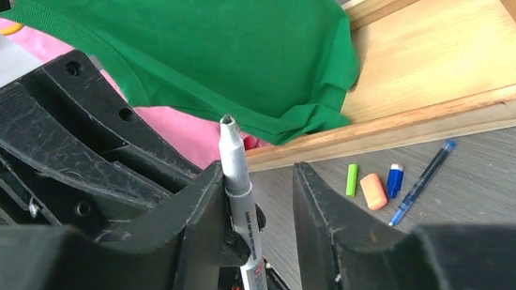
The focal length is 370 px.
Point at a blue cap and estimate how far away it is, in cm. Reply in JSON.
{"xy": [395, 179], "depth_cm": 42.6}
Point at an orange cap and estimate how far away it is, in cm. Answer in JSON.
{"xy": [374, 191], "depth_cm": 43.3}
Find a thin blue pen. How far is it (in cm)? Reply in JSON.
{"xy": [422, 182], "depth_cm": 40.3}
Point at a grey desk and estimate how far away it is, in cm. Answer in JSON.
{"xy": [505, 167], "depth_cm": 35.1}
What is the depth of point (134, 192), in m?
0.15
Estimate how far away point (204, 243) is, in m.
0.09
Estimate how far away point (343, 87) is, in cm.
54.4
